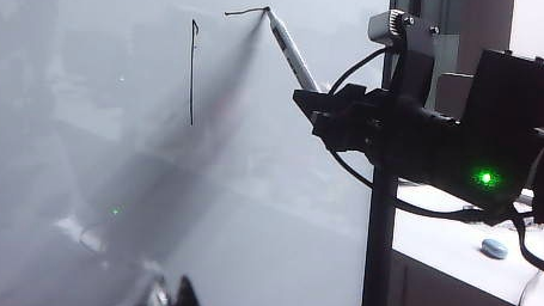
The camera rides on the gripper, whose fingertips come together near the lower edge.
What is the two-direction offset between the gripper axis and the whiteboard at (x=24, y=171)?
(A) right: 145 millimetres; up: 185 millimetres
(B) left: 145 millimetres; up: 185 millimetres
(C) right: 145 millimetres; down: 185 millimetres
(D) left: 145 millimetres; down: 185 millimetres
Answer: (D) left: 145 millimetres; down: 185 millimetres
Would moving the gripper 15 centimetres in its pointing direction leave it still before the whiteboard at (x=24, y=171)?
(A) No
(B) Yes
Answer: (B) Yes
